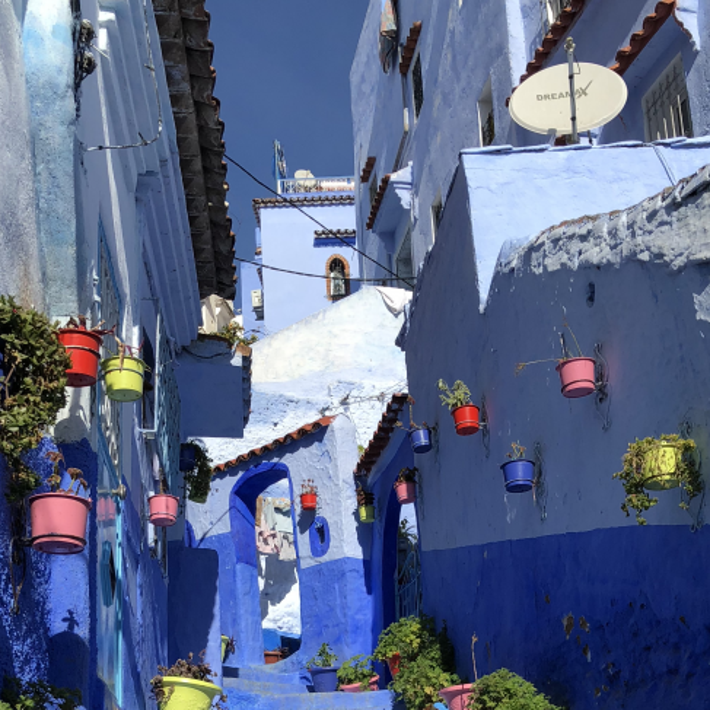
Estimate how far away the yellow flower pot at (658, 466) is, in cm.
611.7
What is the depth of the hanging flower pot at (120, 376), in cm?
675.0
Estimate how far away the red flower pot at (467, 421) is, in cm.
1023.4
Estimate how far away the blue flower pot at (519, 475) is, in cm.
875.8
